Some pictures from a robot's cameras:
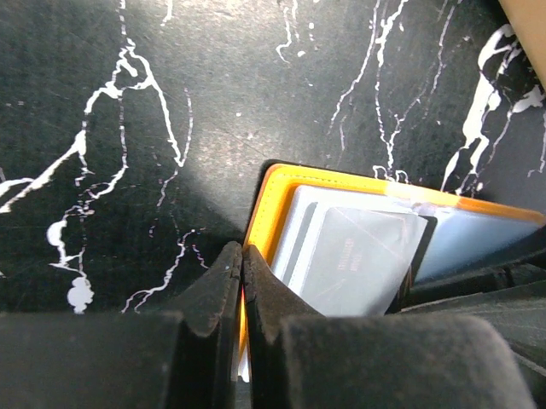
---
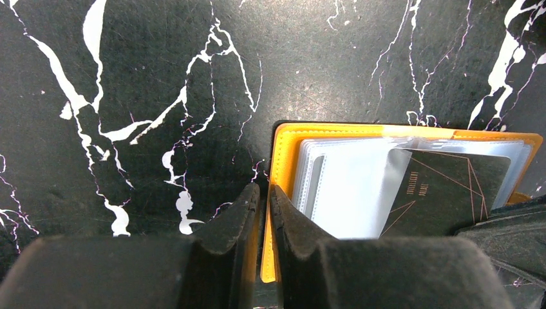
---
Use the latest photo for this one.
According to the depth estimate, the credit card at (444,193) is 15 cm from the camera.
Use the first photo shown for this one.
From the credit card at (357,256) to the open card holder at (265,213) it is 5 cm.
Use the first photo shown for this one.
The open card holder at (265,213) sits 14 cm from the camera.
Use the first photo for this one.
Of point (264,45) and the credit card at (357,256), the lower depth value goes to point (264,45).
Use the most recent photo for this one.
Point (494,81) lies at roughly 15 cm from the camera.
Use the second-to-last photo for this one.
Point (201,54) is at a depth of 11 cm.
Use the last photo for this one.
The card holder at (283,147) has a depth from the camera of 14 cm.
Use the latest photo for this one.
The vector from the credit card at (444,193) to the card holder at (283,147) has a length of 9 cm.
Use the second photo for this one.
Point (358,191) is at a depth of 15 cm.
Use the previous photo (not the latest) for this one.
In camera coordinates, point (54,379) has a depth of 3 cm.
